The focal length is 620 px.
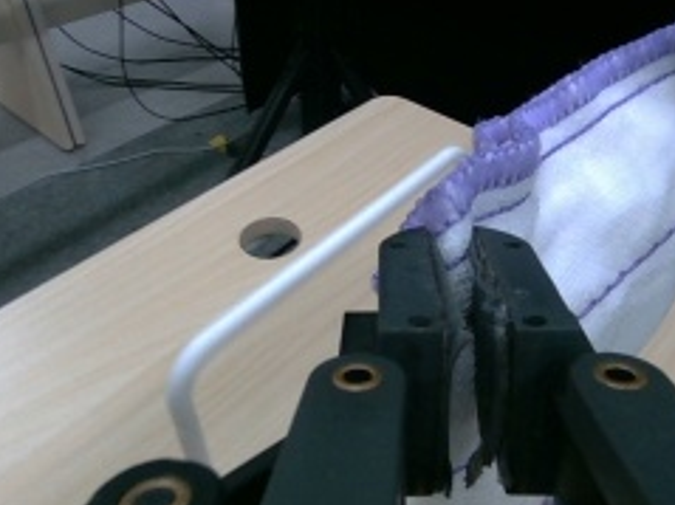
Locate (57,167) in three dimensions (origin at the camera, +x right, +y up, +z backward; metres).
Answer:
(-0.705, 0.218, -1.633)

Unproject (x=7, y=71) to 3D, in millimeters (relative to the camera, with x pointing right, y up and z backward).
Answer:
(-862, 478, -1689)

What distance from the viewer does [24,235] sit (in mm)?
1446

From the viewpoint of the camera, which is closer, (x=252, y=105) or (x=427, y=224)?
(x=427, y=224)

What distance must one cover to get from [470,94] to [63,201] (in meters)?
0.991

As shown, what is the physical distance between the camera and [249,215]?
0.521 meters

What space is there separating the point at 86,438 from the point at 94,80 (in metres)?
1.802

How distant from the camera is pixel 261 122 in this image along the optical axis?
1502 mm

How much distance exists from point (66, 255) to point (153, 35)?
3.539ft

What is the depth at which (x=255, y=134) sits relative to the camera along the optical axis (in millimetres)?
1504

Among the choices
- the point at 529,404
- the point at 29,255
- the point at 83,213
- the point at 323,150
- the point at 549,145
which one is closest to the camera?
the point at 529,404

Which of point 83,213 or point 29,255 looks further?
point 83,213

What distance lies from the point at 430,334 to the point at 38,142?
6.094ft

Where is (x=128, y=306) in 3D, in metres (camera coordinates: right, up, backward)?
(-0.146, -0.038, -0.452)

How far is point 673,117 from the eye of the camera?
13.7 cm

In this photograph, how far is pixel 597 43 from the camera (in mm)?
980

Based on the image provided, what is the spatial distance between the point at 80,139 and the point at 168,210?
389mm

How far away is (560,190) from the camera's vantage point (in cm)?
12.0

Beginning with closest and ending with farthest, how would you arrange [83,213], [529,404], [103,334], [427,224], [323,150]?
[529,404]
[427,224]
[103,334]
[323,150]
[83,213]

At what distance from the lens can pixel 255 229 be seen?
51.8 centimetres

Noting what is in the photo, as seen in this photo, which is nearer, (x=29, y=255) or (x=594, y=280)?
(x=594, y=280)

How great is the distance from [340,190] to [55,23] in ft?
4.177

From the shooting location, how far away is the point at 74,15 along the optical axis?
1.532m
